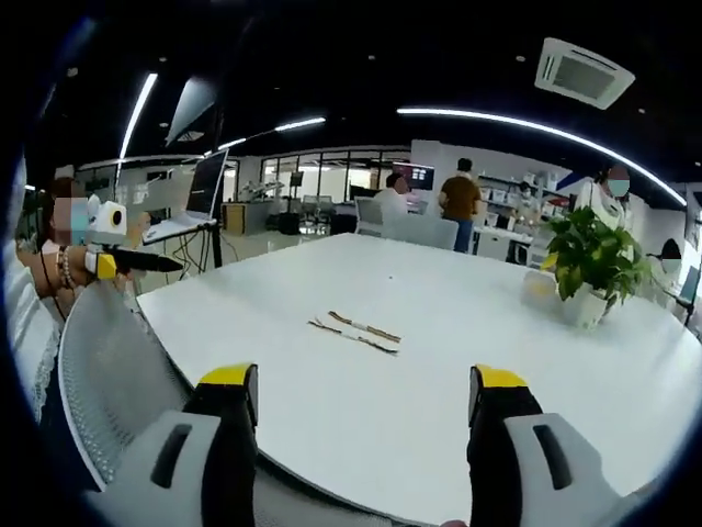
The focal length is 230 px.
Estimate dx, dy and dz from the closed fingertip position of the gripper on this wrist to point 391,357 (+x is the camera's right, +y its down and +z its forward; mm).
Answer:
(39, 90, 220)

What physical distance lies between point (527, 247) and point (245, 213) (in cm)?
511.0

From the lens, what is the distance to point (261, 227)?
4.90 m

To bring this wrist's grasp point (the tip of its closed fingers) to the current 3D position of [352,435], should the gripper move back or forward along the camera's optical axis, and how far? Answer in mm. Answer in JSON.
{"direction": "forward", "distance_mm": 79}

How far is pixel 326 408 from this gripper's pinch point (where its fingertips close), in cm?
17.1

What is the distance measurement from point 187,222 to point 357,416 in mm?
793

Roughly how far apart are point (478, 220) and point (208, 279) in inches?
125.60

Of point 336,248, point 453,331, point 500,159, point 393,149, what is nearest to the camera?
point 453,331

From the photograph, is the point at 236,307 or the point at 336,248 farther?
the point at 336,248

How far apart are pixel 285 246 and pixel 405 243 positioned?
3.06 metres

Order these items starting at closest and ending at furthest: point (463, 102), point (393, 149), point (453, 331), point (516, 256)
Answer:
1. point (453, 331)
2. point (516, 256)
3. point (463, 102)
4. point (393, 149)

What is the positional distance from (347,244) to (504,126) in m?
4.97

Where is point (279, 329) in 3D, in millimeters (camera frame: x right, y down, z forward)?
(-147, 116, 394)

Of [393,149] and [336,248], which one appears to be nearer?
[336,248]

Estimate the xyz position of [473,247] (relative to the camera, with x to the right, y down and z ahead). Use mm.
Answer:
(1482, -249, 2759)

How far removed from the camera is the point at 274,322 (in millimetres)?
415

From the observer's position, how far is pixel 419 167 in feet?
10.27

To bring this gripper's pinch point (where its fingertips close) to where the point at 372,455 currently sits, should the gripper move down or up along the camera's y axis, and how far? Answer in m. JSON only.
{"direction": "down", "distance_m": 0.141}

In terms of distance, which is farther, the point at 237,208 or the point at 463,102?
the point at 237,208

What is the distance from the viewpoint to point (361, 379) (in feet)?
0.97

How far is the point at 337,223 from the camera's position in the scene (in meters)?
4.74

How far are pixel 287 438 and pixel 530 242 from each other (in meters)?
3.15

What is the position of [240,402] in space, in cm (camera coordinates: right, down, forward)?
(-4.7, 5.4, 7.1)

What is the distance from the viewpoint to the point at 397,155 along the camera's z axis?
548.6cm

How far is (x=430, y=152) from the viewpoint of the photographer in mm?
5028

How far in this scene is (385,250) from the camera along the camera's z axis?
1.04 meters

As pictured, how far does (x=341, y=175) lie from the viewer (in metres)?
5.94
